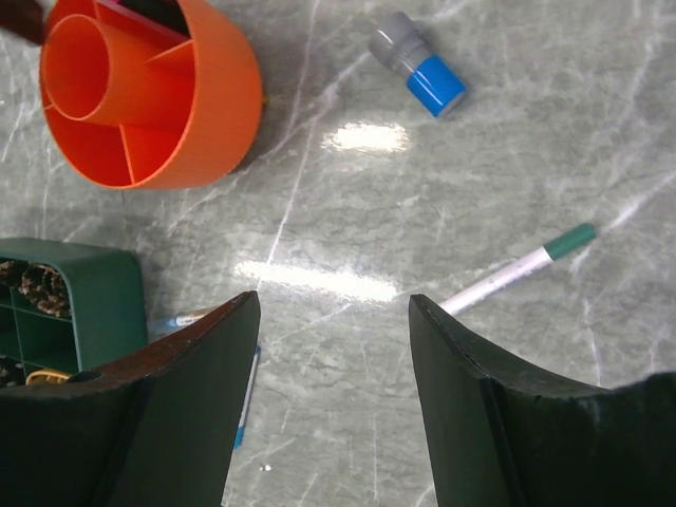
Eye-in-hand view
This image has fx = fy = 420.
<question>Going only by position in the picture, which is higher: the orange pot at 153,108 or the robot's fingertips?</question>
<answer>In the picture, the orange pot at 153,108 appears higher than the robot's fingertips.</answer>
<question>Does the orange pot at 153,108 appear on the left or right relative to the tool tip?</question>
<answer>Left, I think.</answer>
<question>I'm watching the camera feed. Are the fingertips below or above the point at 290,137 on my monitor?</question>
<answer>The fingertips appear below the point at 290,137 in the image.</answer>
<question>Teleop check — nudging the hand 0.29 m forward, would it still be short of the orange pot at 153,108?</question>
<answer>No.</answer>
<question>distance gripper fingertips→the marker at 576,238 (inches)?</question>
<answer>I estimate 7.8 in.</answer>
